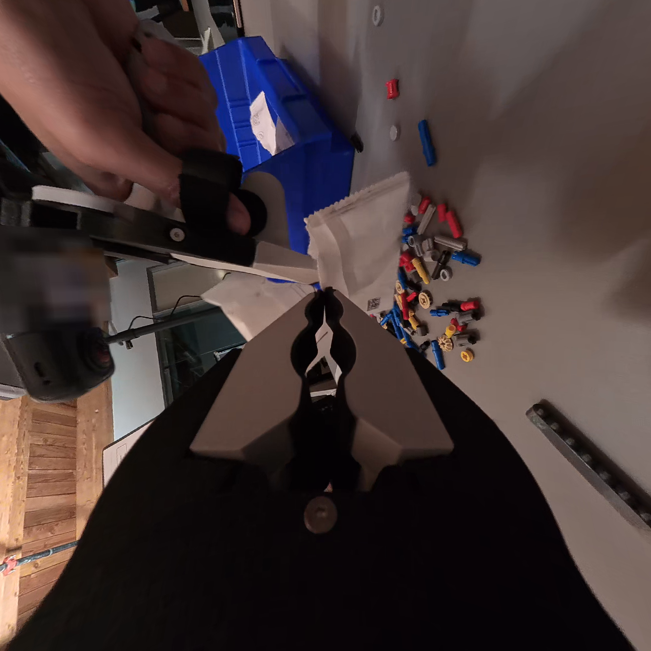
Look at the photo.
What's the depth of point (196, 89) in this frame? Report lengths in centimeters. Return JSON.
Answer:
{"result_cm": 14.0}
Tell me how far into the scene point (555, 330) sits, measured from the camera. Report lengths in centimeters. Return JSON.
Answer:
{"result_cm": 12.3}
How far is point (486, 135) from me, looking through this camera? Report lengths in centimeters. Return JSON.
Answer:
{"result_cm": 12.5}
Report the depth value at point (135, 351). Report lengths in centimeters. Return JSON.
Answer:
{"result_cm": 411.2}
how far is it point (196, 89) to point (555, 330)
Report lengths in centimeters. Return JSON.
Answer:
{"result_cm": 21.0}
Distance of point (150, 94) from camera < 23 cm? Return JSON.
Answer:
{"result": true}
